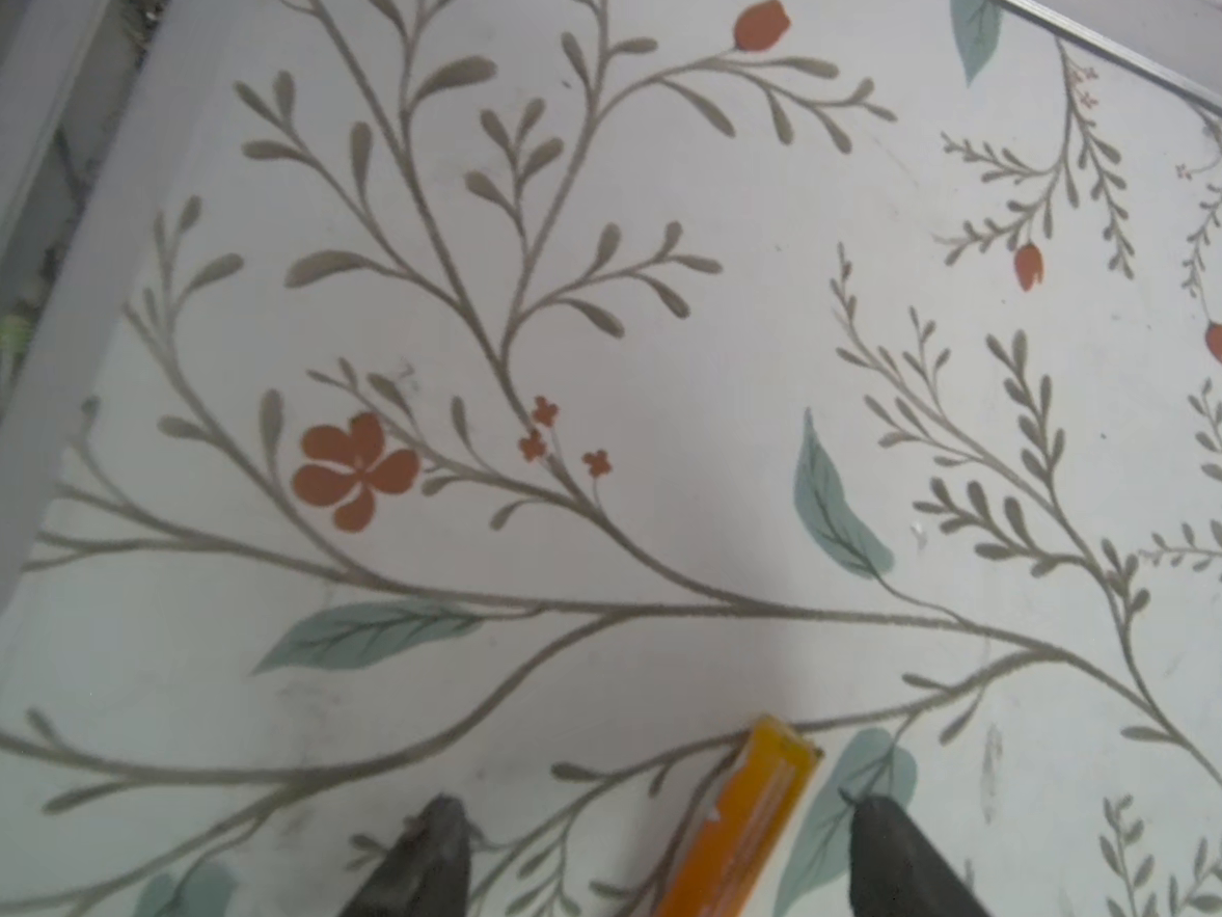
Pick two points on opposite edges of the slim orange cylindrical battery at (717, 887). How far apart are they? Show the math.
True span ≈ 1.1 cm
Edges: (677, 867), (747, 902)
Apparent span = sqrt((747 - 677)^2 + (902 - 867)^2) = 78 px
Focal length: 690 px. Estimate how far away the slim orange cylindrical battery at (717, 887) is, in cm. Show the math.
Depth = focal length * true span / apparent span = 690 * 1.1 / 78 = 9.7 cm
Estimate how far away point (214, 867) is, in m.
0.093
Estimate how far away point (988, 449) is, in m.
0.122
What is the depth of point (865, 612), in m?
0.115
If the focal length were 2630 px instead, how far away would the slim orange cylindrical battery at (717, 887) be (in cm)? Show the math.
Depth = focal length * true span / apparent span = 2630 * 1.1 / 78 = 37.1 cm
